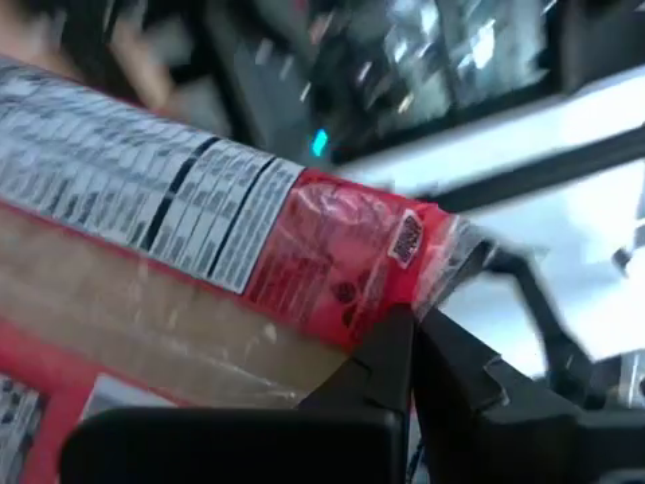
Query: I want to know how far the packet located at (202, 269) is from the camera. Give it in centimeters. Leave out the unit.
Result: 11.9
Query: I want to know how far point (626, 219) is from the camera. Give it in centimeters. Leave out the unit.
Result: 293.0
Query: I want to know how far point (96, 226) is from the camera. Give it in centimeters. Leave out the unit.
Result: 12.5
Query: I want to know how far point (18, 218) is from the camera. Give it in centimeters. Leave out the unit.
Result: 12.8
